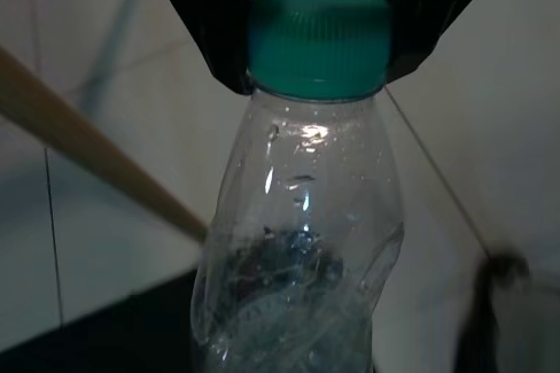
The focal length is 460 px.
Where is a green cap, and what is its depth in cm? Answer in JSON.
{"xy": [319, 38], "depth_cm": 8.2}
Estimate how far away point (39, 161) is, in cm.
73.7
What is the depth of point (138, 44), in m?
0.83
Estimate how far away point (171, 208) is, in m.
0.50
